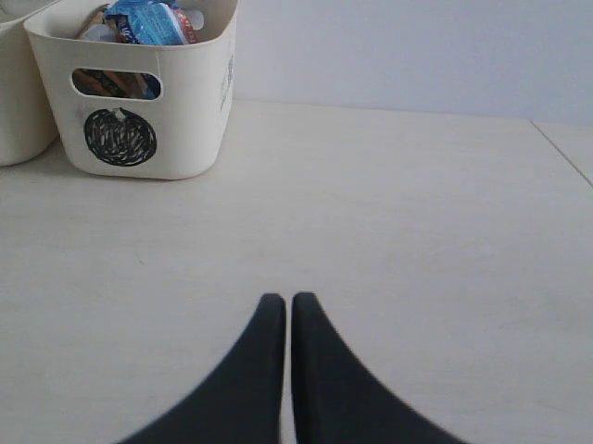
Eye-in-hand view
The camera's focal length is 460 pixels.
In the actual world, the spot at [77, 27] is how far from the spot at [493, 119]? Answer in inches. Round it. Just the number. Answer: 22
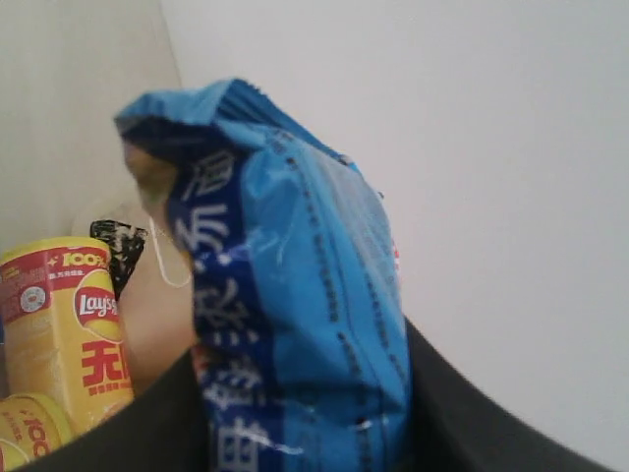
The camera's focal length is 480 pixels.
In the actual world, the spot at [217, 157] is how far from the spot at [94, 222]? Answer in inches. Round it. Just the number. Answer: 14
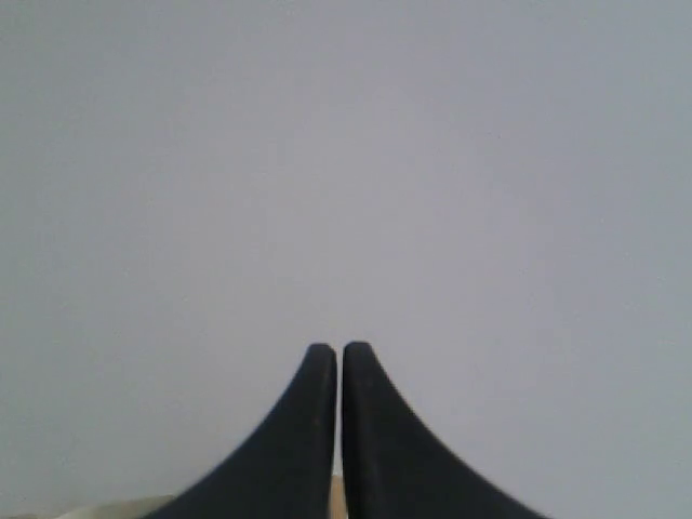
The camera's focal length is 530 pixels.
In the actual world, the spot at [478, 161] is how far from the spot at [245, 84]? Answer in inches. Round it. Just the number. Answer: 10
